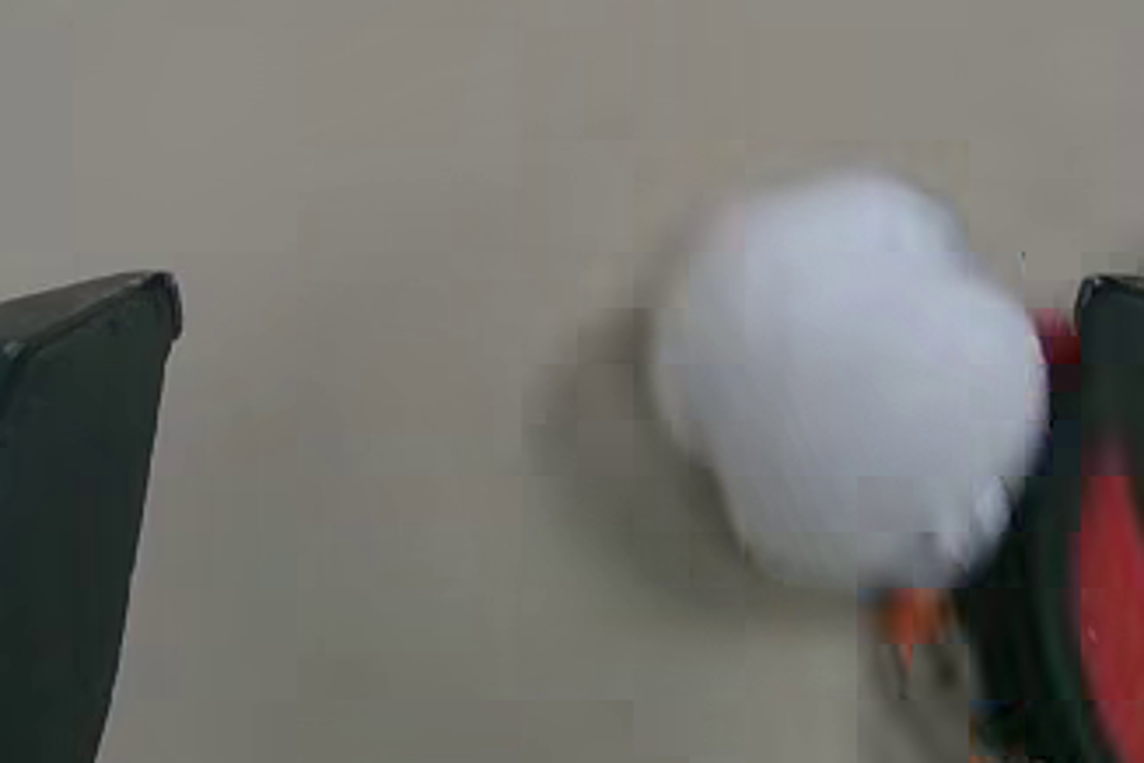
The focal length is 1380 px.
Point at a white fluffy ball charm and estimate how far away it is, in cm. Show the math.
Pixel: (844, 369)
Edges: (735, 203), (975, 564)
Span in the image = sqrt((975 - 735)^2 + (564 - 203)^2) = 433 px
True span ≈ 7.2 cm
Depth = focal length * true span / span in the image = 1380 * 7.2 / 433 = 22.9 cm
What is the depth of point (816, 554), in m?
0.212
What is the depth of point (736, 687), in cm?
20.0
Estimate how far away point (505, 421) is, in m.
0.237
